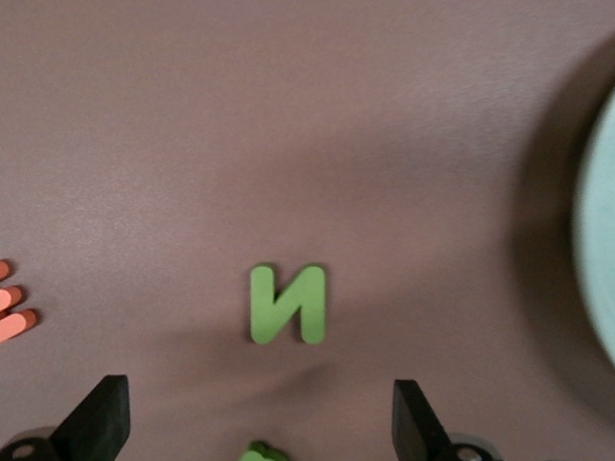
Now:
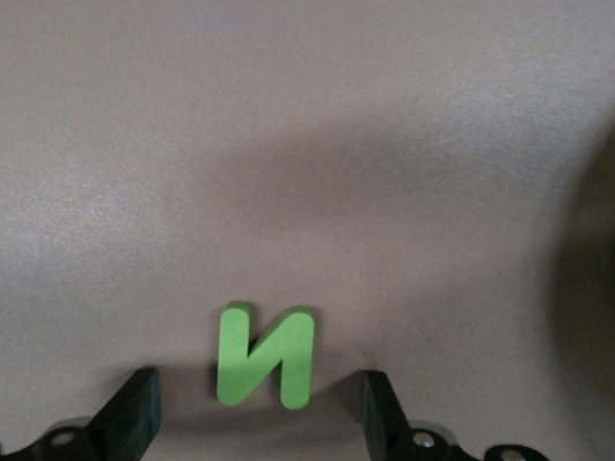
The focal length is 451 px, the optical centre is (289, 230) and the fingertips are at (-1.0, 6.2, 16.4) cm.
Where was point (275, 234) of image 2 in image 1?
[289, 207]
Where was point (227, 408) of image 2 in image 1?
[260, 346]
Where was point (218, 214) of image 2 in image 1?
[243, 194]
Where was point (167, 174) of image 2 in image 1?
[201, 165]
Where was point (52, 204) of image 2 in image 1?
[112, 195]
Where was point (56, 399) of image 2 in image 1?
[123, 350]
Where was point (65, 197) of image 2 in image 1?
[122, 189]
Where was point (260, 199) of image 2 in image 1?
[275, 180]
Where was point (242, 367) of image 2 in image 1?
[270, 313]
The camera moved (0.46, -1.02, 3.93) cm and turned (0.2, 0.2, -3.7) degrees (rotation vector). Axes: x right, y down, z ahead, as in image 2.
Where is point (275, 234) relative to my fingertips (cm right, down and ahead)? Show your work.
Same point in image 1: (289, 207)
Lens distortion: small
With the camera's turn undone = (289, 207) rotated by (-0.2, -0.2, 3.7) degrees = (289, 209)
Parallax in y = 209 - 234 = -25 px
Pixels from centre = 209 - 230 = -21 px
Depth = (focal length * move down - pixels from centre * move ahead) / parallax = (451 * (-1.02) - (-21) * 3.93) / (-25) = (-460.02 - (-82.53)) / (-25) = -377.49 / (-25) = 15.1 cm
Right of the camera = (x - centre x) * depth / focal length = (275 - 289) * 15.1 / 451 = -0.5 cm
Down from the camera = (y - centre y) * depth / focal length = (234 - 230) * 15.1 / 451 = 0.1 cm
Offset = (right, down, depth) - fingertips = (-0.5, 0.1, 15.1) - (-1.0, 6.2, 16.4) = (0.5, -6.1, -1.3) cm
Between the fingers? no
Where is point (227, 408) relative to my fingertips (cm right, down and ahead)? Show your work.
Same point in image 1: (260, 346)
Lens distortion: small
With the camera's turn undone = (260, 346) rotated by (-0.2, -0.2, 3.7) degrees = (251, 346)
Parallax in y = 346 - 408 = -62 px
Pixels from centre = 346 - 230 = 116 px
Depth = (focal length * move down - pixels from centre * move ahead) / parallax = (451 * (-1.02) - 116 * 3.93) / (-62) = (-460.02 - 455.88) / (-62) = -915.9 / (-62) = 14.8 cm
Right of the camera = (x - centre x) * depth / focal length = (227 - 289) * 14.8 / 451 = -2.0 cm
Down from the camera = (y - centre y) * depth / focal length = (408 - 230) * 14.8 / 451 = 5.8 cm
Offset = (right, down, depth) - fingertips = (-2.0, 5.8, 14.8) - (-1.0, 6.2, 16.4) = (-1.0, -0.4, -1.6) cm
Between the fingers? yes
